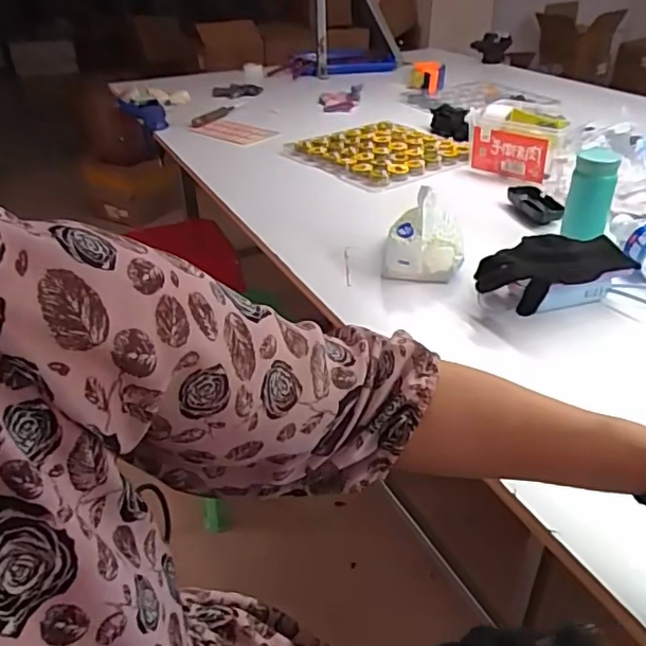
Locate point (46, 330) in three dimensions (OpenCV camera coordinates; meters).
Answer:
(-0.100, 0.003, 0.214)

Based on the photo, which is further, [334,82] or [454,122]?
[334,82]

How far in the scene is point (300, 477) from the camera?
356 millimetres

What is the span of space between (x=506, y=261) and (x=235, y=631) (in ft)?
1.60

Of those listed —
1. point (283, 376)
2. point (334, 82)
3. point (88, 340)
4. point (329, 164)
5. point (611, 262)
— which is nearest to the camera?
point (88, 340)

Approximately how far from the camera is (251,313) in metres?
0.30

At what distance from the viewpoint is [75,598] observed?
0.24 metres

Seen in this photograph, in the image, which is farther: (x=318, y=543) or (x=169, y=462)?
(x=318, y=543)

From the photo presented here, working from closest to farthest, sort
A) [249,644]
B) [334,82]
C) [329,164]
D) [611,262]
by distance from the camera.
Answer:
[249,644], [611,262], [329,164], [334,82]

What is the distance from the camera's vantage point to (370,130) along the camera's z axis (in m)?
1.26

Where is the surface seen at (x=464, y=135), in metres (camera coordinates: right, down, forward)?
(0.298, -0.396, 1.249)

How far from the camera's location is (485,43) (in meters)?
2.02

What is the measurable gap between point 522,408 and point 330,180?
83.8 cm

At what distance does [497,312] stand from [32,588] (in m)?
0.59

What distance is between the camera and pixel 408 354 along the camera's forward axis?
0.37 metres

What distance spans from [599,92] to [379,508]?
4.204ft

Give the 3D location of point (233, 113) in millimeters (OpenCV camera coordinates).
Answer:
(-226, -529, 1501)

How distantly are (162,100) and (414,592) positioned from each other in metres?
1.22

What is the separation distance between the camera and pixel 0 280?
0.677 feet

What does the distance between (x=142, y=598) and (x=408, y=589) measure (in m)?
1.10

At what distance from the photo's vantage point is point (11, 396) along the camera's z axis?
0.700 feet

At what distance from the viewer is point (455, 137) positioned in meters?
1.26

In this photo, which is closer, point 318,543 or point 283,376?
point 283,376
